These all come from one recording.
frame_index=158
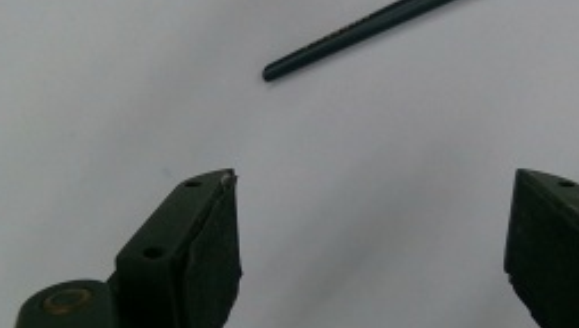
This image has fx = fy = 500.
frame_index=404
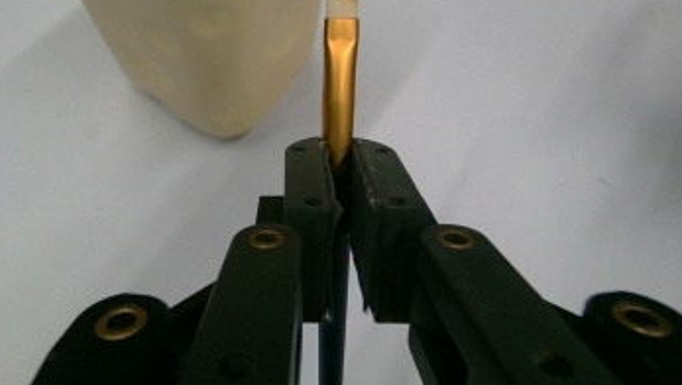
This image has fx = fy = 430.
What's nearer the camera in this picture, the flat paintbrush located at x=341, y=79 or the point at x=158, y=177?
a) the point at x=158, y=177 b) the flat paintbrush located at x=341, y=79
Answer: b
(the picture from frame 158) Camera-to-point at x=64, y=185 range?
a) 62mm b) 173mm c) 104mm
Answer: b
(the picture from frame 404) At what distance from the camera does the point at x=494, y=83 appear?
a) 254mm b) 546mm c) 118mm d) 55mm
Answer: a
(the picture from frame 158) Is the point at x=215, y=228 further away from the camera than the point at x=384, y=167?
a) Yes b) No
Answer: b
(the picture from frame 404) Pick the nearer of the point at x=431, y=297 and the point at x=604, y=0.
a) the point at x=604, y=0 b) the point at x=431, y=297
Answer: b
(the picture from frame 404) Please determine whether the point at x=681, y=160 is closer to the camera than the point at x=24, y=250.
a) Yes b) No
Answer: b
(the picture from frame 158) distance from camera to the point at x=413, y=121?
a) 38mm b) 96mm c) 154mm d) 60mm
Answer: c
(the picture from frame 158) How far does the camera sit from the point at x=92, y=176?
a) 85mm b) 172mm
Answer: b
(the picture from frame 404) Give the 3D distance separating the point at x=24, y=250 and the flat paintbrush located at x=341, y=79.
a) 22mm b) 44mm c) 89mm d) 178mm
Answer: d
